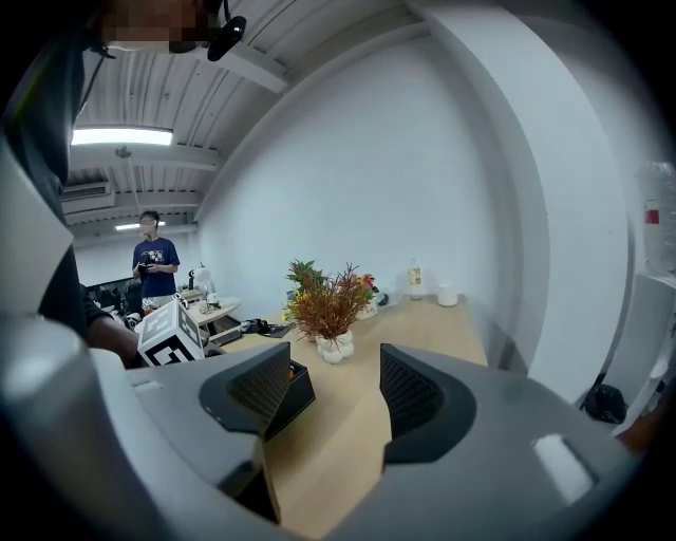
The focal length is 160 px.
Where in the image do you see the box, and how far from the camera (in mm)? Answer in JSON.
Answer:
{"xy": [298, 386], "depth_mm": 257}

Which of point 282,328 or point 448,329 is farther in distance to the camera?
point 282,328

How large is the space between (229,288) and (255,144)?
7.182 ft

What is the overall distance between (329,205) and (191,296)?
10.223 feet

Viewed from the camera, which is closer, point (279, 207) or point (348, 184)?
point (348, 184)

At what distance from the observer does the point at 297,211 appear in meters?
1.242

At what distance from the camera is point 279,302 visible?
5.232 ft

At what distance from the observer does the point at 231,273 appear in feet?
7.178

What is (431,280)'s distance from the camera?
0.796 meters

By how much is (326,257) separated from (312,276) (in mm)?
365

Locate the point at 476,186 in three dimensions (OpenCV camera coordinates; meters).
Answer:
(0.691, -0.406, 0.594)

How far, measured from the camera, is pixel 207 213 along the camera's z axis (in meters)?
2.570

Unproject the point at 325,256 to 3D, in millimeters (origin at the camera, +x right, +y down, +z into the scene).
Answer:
(-89, -86, 1160)

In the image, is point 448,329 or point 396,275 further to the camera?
point 396,275

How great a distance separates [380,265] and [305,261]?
2.039 ft

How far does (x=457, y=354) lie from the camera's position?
330mm

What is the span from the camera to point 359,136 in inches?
33.69

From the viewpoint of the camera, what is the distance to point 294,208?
125.8 centimetres
